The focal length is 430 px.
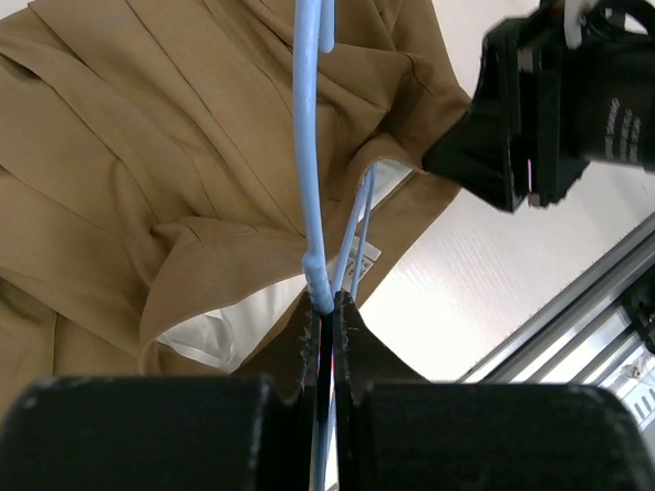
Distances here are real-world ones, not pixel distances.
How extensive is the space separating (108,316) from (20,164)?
0.342 ft

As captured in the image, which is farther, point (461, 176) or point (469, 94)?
point (469, 94)

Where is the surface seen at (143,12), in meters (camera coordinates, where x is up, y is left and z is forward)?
(0.143, 0.113, 0.267)

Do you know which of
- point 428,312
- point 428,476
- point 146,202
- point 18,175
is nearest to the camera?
point 428,476

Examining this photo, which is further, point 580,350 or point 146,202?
point 580,350

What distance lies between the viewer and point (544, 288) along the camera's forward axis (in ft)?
1.295

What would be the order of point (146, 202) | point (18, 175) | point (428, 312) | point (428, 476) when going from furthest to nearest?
point (428, 312) → point (146, 202) → point (18, 175) → point (428, 476)

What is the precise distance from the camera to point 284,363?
0.283ft

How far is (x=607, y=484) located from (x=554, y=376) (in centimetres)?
41.9

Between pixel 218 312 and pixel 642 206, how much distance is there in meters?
0.422

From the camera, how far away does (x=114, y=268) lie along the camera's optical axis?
0.938 ft

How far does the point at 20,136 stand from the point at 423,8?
308mm

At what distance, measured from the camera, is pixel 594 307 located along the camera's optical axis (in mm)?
408

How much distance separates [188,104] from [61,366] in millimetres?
188

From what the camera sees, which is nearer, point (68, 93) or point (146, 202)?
point (68, 93)

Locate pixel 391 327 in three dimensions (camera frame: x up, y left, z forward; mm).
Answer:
(-66, -51, 352)

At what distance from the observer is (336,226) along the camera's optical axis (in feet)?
1.013

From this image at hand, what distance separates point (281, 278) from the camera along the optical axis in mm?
265

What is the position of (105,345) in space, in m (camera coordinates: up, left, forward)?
(-0.066, 0.147, 0.288)

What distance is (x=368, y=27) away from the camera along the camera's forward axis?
0.327 meters

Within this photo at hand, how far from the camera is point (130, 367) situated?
0.291 metres

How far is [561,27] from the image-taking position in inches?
7.36
